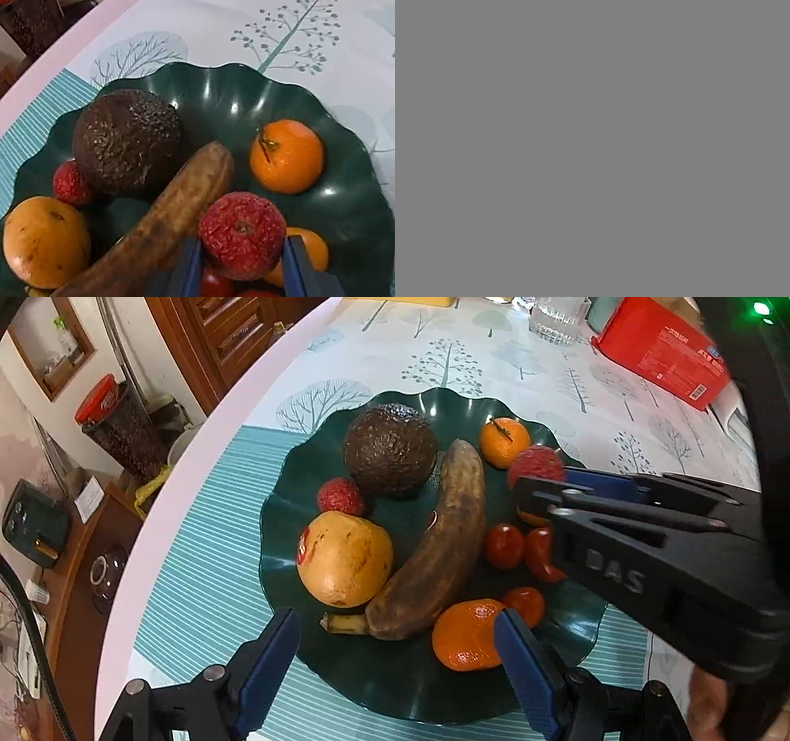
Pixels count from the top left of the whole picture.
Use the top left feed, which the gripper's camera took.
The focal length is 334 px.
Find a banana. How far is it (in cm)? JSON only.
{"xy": [143, 246], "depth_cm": 14.9}
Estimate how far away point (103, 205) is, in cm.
20.0
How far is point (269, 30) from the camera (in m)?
0.268
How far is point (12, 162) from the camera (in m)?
0.240
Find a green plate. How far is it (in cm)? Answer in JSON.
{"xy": [356, 219], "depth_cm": 16.6}
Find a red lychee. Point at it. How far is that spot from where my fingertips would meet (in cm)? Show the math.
Where the fingertips would meet: pixel (244, 249), depth ~ 12.9 cm
Red lychee: pixel (241, 236), depth ~ 11.1 cm
Forward = object depth - fingertip depth = 11.1 - 12.9 = -1.8 cm
Right of the fingertips ~ -0.1 cm
Down from the fingertips ~ -1.0 cm
Straight-line distance = sqrt(forward**2 + right**2 + down**2) = sqrt((-1.8)**2 + (-0.1)**2 + (-1.0)**2) = 2.1 cm
